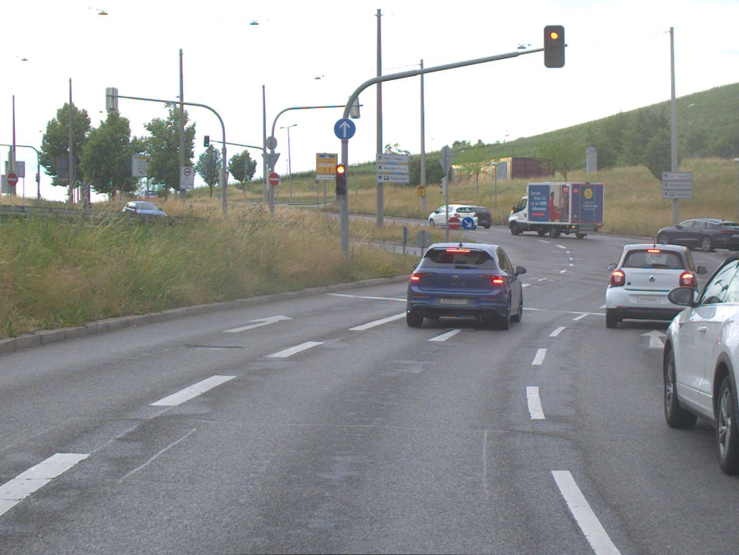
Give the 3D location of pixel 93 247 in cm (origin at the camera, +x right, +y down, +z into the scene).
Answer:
(-476, -51, 2723)

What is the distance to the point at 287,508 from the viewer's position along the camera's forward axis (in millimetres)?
8980

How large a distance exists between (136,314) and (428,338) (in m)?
4.83

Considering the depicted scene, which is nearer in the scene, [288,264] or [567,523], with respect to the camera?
[567,523]

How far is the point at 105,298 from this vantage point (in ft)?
75.8

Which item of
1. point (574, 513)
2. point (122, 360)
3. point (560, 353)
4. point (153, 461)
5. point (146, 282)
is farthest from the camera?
point (146, 282)

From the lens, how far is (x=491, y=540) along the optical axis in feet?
26.7

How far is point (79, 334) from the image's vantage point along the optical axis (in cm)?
2192

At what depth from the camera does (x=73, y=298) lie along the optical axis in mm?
23068

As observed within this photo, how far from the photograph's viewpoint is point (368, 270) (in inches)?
1629

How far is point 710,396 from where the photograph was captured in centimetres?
1154

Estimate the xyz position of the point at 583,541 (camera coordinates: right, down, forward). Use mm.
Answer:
(1098, 1341, 8136)

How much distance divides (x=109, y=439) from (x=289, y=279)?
23.1 metres

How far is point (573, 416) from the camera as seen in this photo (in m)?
13.8

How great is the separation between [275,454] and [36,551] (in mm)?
3576

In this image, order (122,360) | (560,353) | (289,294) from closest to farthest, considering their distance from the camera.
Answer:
(122,360), (560,353), (289,294)

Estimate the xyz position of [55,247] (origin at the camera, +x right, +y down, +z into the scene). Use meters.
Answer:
(-5.07, -0.49, 25.47)

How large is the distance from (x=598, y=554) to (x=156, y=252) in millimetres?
20210

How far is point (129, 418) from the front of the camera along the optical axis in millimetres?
12891

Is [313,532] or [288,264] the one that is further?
[288,264]

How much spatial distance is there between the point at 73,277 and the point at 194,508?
14835mm

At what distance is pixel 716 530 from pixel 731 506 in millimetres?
1004

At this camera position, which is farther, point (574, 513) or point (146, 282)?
point (146, 282)
